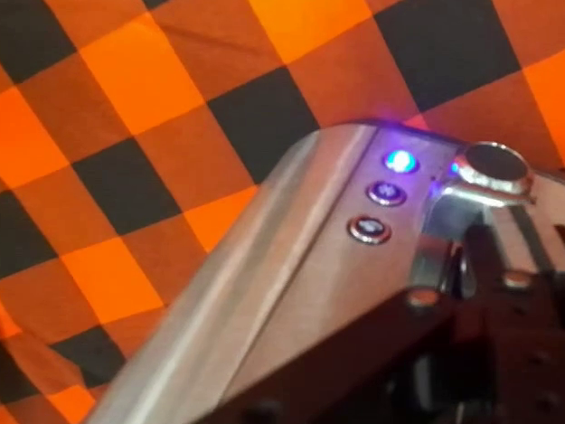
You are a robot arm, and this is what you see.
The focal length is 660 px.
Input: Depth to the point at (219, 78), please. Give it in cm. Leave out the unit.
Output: 27.2
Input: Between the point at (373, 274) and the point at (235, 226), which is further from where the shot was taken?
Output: point at (235, 226)
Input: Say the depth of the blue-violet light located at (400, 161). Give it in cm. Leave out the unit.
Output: 21.2
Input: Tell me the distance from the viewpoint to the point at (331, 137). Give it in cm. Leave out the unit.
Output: 23.0
